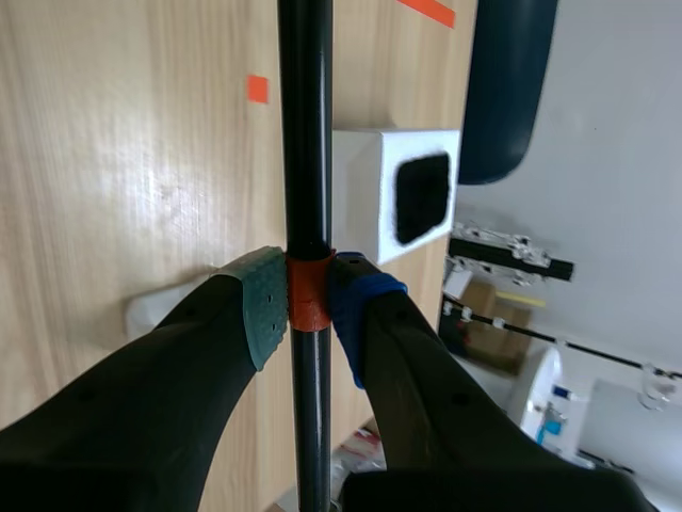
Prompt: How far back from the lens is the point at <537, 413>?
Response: That's 2.00 m.

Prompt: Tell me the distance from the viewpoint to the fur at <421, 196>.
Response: Maybe 0.40 m.

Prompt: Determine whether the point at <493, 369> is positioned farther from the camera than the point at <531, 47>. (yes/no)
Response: yes

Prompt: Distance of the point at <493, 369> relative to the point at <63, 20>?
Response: Close to 2.36 m.

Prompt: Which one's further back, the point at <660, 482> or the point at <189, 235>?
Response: That would be the point at <660, 482>.

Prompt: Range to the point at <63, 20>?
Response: The point at <63, 20> sits about 0.21 m away.

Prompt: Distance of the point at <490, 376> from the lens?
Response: Maybe 2.21 m.

